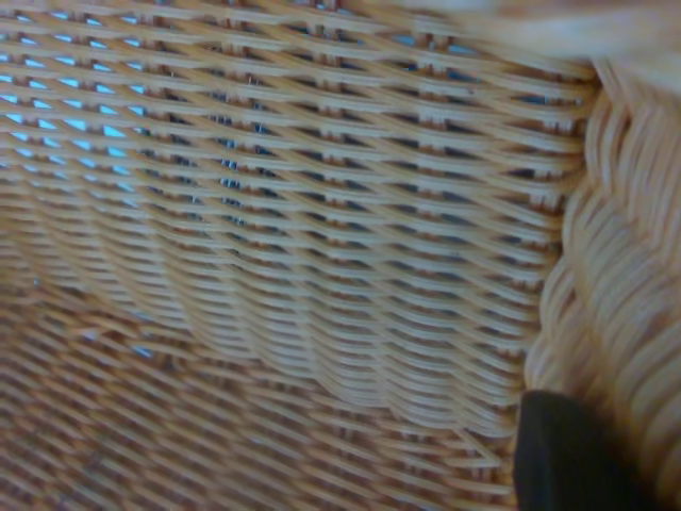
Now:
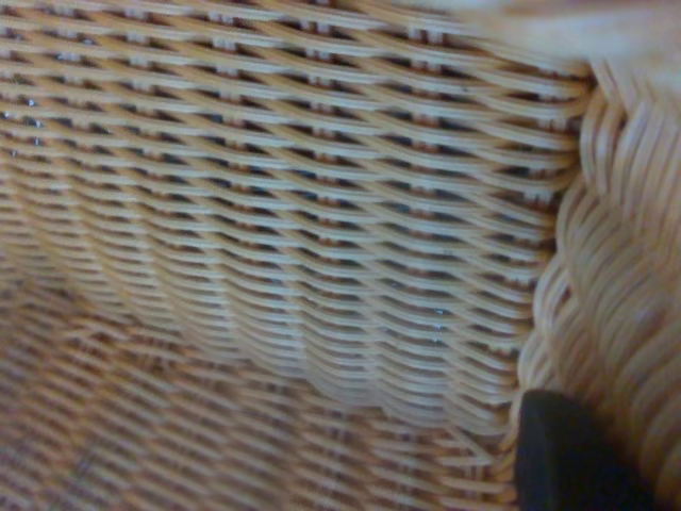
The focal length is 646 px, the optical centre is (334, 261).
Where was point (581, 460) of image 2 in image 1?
on the gripper
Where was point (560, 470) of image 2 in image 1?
on the gripper
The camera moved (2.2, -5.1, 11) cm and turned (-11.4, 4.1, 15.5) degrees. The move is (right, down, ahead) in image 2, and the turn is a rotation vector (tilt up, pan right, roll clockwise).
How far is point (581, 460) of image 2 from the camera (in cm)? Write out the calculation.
Match in image 1: it moves with the camera, so can't triangulate
Depth: about 9.7 cm
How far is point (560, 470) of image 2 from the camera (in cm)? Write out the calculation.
Match in image 1: it moves with the camera, so can't triangulate
Depth: about 9.4 cm
